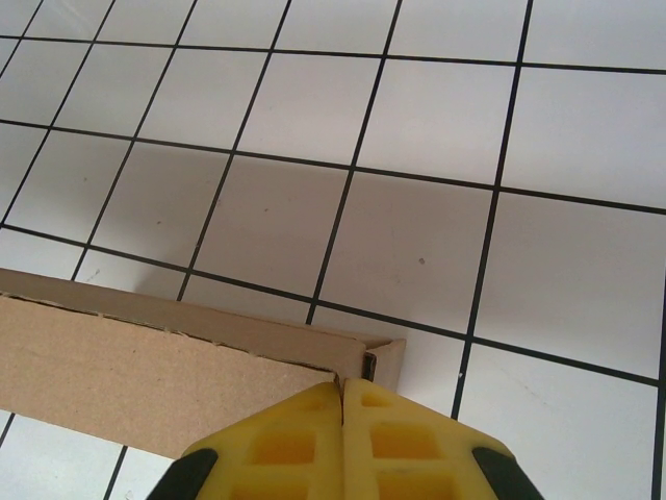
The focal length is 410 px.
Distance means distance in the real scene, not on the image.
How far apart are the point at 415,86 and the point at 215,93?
16.9 cm

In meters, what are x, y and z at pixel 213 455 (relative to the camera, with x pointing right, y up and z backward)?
(-0.018, -0.031, -0.063)

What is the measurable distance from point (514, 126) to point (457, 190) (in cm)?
6.1

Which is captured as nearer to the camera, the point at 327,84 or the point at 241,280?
the point at 241,280

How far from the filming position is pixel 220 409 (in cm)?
12.0

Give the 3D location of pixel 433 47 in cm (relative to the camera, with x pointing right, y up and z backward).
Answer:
(7.8, 16.0, -31.5)

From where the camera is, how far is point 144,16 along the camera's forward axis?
0.404 meters

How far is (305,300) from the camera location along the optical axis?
0.276 meters

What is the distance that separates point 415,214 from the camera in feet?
0.908

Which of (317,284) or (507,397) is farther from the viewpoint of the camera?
(317,284)

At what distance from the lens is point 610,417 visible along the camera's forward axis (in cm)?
21.7

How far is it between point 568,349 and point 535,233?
0.071 metres

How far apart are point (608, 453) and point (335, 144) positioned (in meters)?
0.253

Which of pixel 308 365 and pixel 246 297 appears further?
pixel 246 297

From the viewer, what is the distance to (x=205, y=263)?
0.990 feet

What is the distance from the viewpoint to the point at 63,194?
355 millimetres

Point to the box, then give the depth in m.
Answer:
(136,365), 0.130 m

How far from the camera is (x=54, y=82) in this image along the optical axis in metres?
0.404
